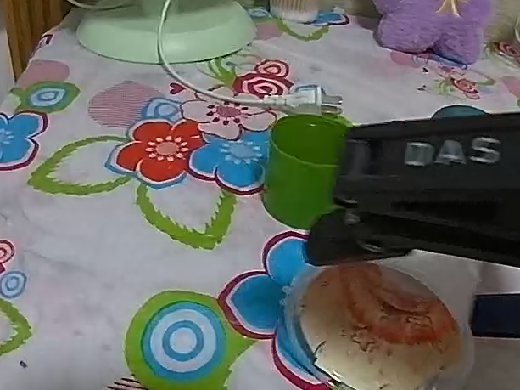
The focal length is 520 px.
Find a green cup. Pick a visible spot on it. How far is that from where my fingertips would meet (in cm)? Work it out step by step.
Where the fingertips would meet: pixel (214, 387), depth: about 13.1 cm
Green cup: pixel (306, 143), depth: about 29.5 cm
Forward = object depth - fingertip depth = 29.5 - 13.1 = 16.4 cm
Right of the fingertips: about 5.3 cm
Down from the fingertips: about -9.7 cm
Total distance = sqrt(forward^2 + right^2 + down^2) = sqrt(16.4^2 + 5.3^2 + (-9.7)^2) = 19.8 cm
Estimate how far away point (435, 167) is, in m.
0.11
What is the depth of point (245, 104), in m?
0.39
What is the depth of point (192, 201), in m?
0.30
